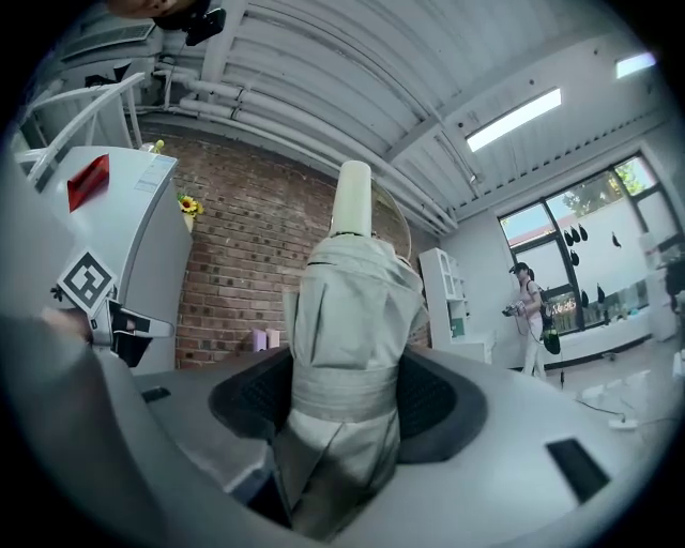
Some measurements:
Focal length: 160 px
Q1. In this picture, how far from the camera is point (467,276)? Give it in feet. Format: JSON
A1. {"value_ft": 8.0}

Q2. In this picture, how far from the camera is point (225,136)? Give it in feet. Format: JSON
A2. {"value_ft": 3.3}

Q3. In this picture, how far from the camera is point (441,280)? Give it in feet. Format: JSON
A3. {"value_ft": 5.9}

